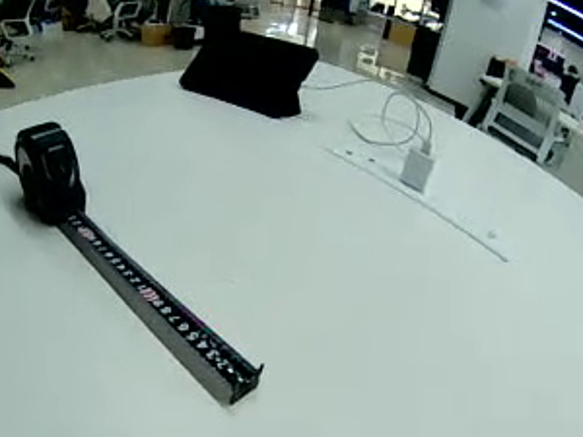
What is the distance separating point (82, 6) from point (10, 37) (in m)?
1.30

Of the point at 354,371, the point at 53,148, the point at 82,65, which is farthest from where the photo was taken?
the point at 82,65

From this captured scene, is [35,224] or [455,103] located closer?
[35,224]

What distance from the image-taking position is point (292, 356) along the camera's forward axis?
0.896ft

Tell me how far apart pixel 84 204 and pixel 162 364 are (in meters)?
0.19

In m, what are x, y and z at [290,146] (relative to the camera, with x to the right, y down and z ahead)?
(0.001, -0.101, 0.574)

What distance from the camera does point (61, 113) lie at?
569 millimetres

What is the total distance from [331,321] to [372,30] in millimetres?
6444

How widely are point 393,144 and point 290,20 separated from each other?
18.245 feet

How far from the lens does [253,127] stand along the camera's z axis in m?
0.61

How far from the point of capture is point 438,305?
1.170ft

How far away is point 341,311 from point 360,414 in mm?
93

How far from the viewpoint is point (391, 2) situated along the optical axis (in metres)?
5.60

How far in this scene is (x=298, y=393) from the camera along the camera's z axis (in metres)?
0.25

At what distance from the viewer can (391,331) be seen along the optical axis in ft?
1.04

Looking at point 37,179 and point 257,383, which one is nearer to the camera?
point 257,383

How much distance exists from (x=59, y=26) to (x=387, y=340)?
568.4cm

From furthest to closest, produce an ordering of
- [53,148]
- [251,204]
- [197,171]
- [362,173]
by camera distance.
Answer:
[362,173]
[197,171]
[251,204]
[53,148]

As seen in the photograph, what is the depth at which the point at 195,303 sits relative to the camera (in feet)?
0.96

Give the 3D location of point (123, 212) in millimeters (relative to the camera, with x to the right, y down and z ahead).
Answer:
(-158, -9, 372)

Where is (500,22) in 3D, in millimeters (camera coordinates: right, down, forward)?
(2828, -2668, 4503)

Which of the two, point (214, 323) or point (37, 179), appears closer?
point (214, 323)

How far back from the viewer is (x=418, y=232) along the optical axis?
457 mm
